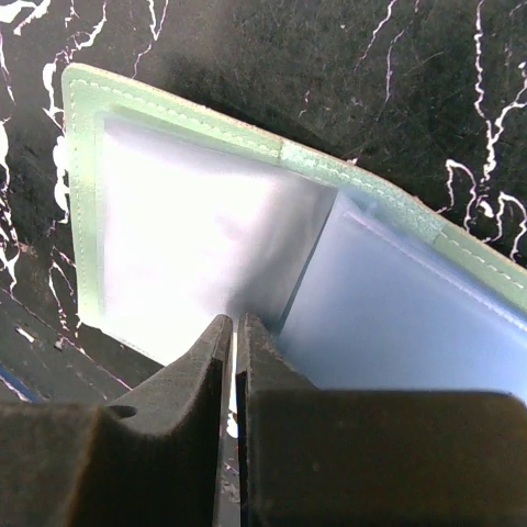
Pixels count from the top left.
Depth to the grey-green folding wallet near column 233, row 224, please. Report lengths in cm. ~13.9 centimetres
Tell me if the tool tip is pointed at the grey-green folding wallet near column 233, row 224 with no more than 1.7 centimetres of miss. no
